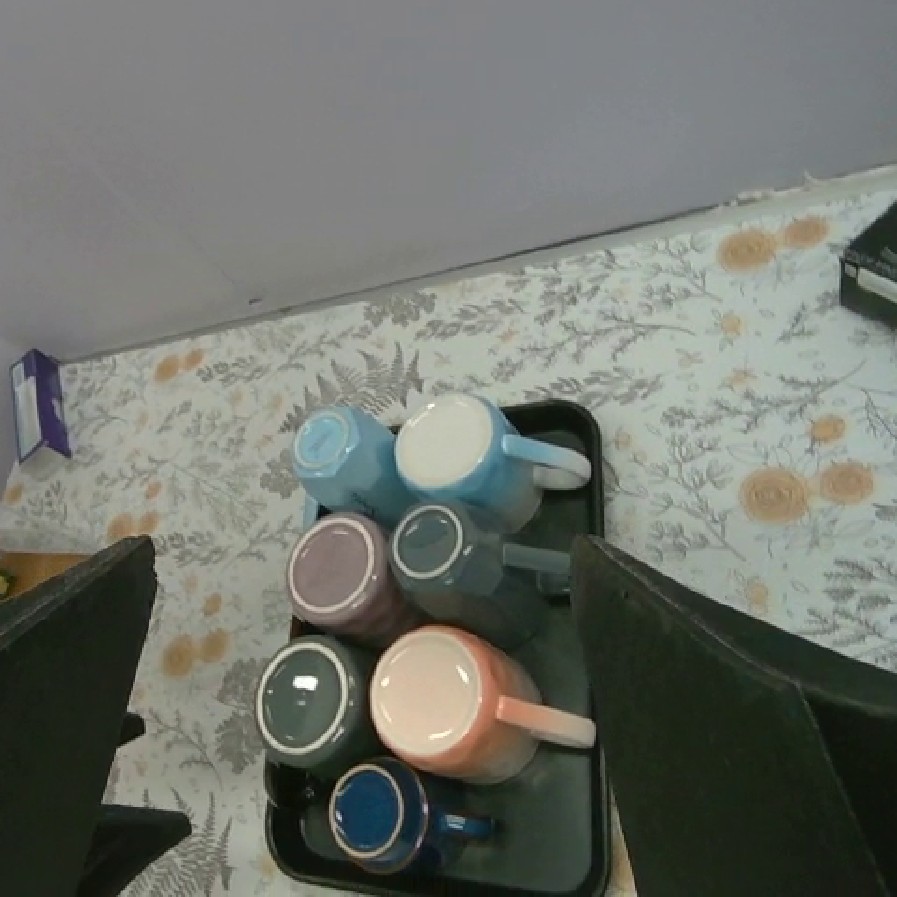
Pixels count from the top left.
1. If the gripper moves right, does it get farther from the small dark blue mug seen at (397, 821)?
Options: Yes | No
No
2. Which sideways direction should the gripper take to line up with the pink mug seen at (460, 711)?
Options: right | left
right
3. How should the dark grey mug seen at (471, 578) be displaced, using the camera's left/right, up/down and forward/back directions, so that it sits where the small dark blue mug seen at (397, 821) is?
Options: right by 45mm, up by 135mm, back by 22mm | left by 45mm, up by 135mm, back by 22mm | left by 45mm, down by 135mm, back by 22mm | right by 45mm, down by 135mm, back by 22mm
left by 45mm, down by 135mm, back by 22mm
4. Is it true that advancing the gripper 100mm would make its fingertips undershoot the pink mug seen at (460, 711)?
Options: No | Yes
No
